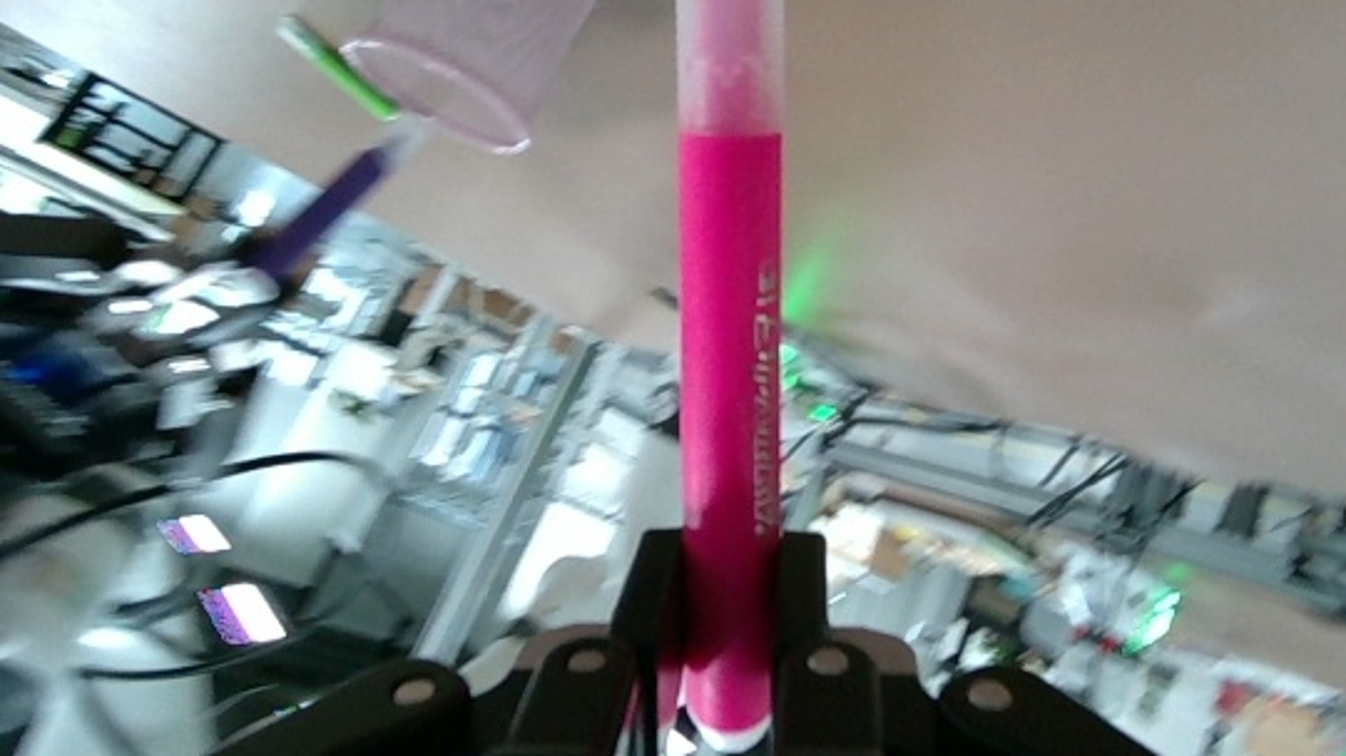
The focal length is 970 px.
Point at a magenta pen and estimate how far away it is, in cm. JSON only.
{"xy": [727, 361], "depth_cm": 13.6}
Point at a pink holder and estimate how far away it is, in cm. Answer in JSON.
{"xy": [491, 11], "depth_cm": 42.2}
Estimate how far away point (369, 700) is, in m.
0.108
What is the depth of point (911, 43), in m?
0.418
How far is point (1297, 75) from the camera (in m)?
0.336
